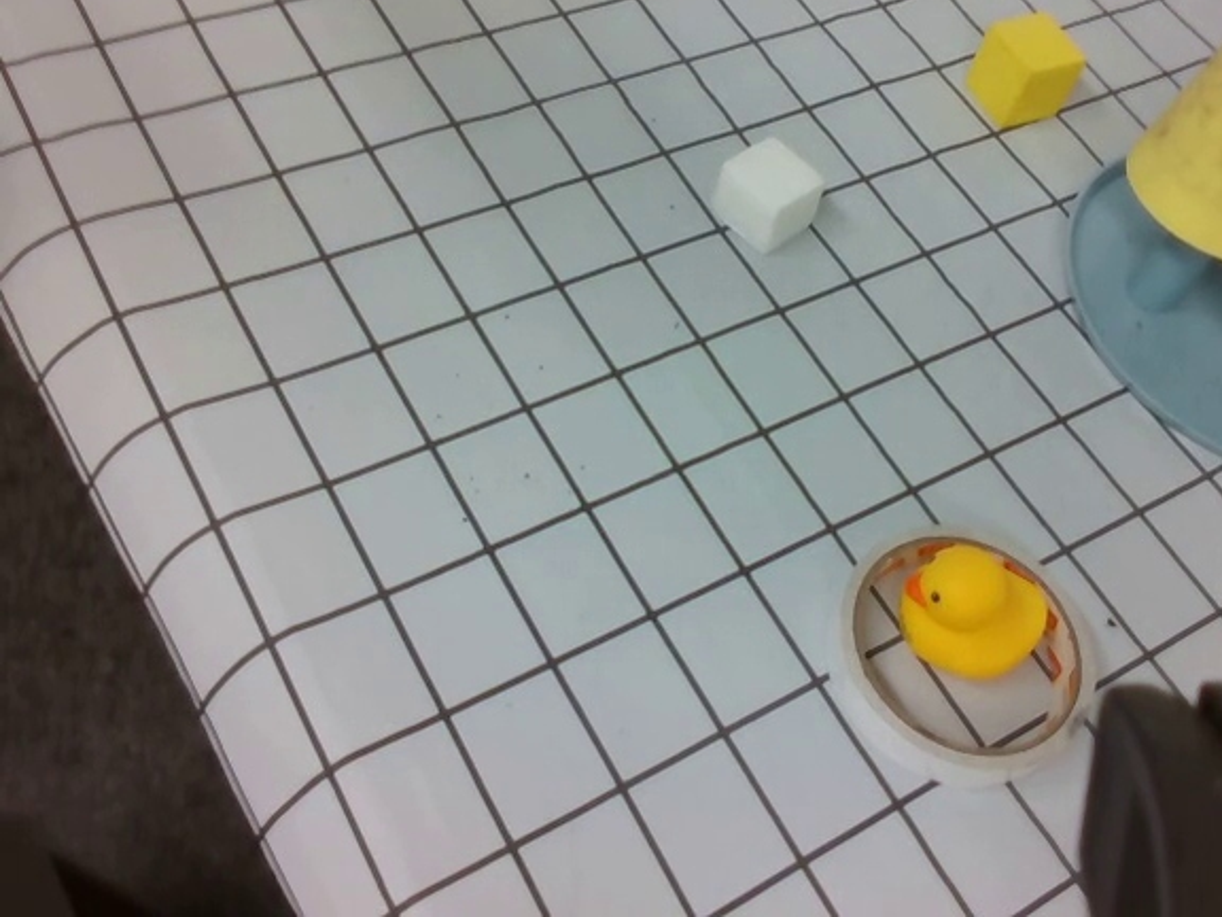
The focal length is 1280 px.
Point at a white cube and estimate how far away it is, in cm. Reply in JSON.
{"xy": [766, 200], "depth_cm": 50.1}
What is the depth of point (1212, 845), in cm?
8.4
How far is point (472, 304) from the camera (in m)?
0.480
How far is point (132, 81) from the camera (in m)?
0.507
